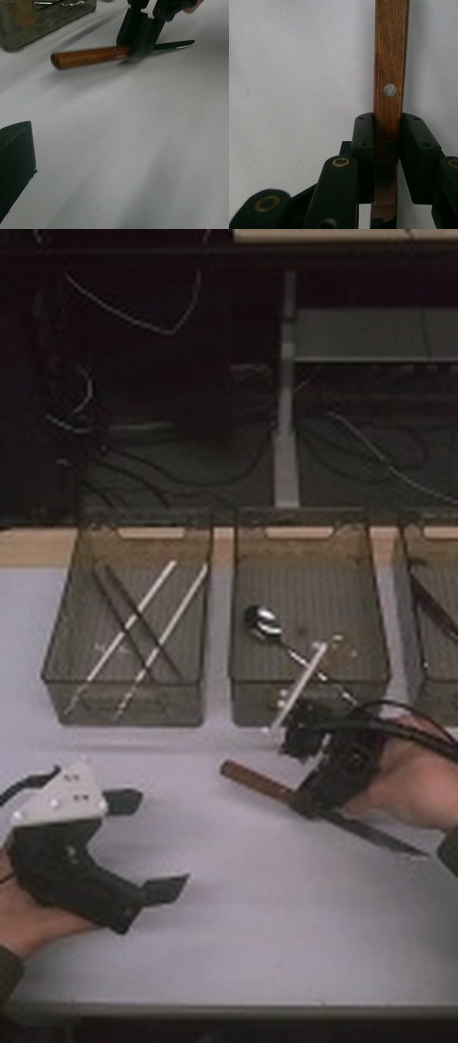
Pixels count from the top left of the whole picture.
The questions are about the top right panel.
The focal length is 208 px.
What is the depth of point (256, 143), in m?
0.123
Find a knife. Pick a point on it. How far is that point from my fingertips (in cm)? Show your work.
Where the fingertips would meet: pixel (382, 126), depth: about 11.2 cm
Knife: pixel (389, 72), depth: about 8.5 cm
Ahead = object depth - fingertip depth = 8.5 - 11.2 = -2.7 cm
Right of the fingertips: about 0.1 cm
Down from the fingertips: about -2.4 cm
Straight-line distance = sqrt(ahead^2 + right^2 + down^2) = sqrt((-2.7)^2 + 0.1^2 + (-2.4)^2) = 3.6 cm
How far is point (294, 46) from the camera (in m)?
0.122
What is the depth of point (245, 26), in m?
0.124
